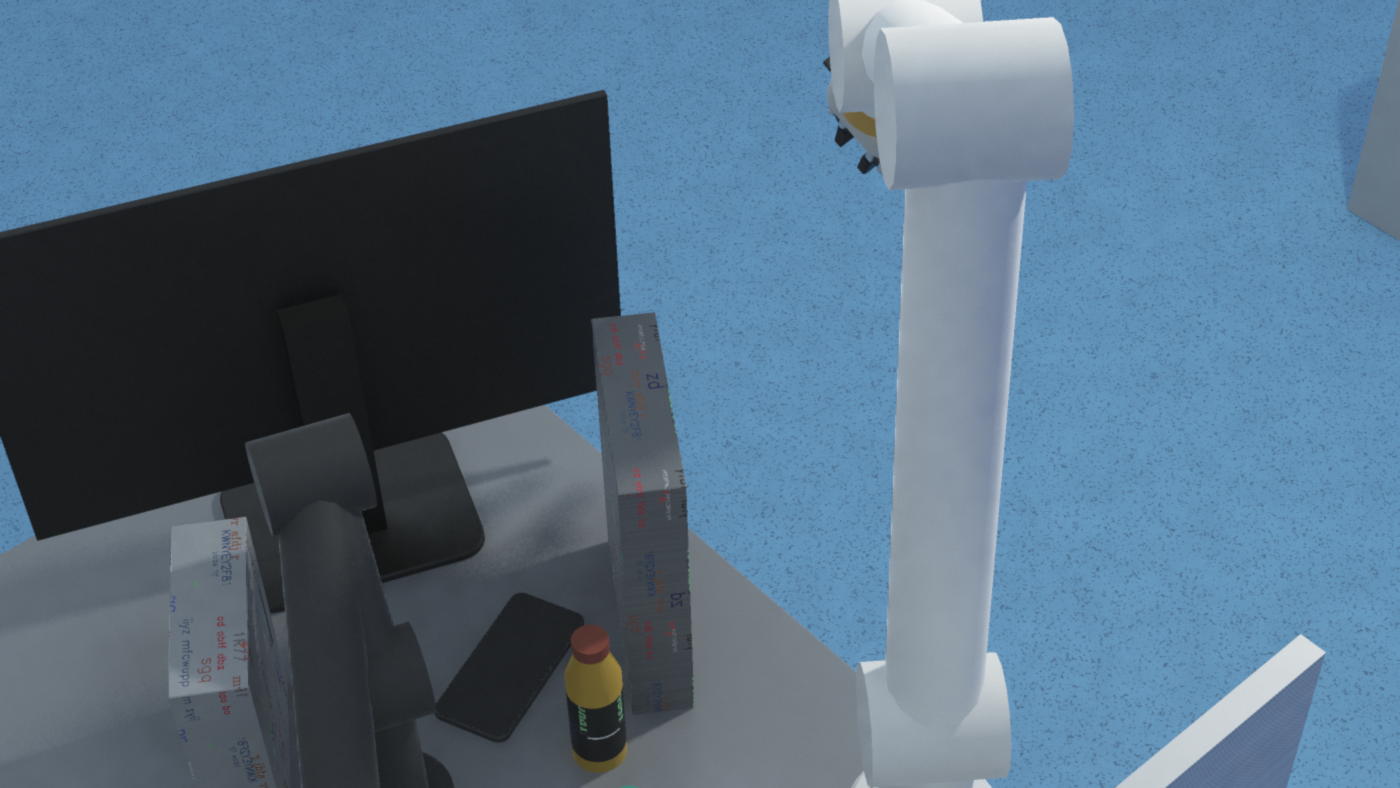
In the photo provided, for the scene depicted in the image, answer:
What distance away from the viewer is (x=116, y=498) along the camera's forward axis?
6.287 ft

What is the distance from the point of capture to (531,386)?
2001mm

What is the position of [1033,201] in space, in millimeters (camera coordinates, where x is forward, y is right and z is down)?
(3633, 548, -316)

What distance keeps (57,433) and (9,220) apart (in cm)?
193.3

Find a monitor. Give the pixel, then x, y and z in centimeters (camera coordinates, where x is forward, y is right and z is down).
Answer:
(311, 326), at (182.6, -32.1, -5.6)

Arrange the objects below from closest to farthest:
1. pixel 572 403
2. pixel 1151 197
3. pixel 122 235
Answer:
pixel 122 235 < pixel 572 403 < pixel 1151 197

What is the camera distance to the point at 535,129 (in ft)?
5.92

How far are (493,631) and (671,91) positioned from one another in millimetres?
2064

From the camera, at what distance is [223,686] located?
5.383ft

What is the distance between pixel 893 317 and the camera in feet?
11.30

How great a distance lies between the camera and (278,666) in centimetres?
185.8

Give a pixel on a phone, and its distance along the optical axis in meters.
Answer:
(508, 667), 1.909 meters

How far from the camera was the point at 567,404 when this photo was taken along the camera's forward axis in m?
3.32

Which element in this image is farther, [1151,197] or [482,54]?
[482,54]

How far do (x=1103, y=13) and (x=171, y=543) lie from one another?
8.714ft

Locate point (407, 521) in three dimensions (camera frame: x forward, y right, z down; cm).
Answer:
(202.8, -26.8, 11.7)

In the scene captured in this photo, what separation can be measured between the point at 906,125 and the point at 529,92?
2657 millimetres

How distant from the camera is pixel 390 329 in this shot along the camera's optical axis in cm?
189.5

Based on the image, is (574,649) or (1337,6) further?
(1337,6)
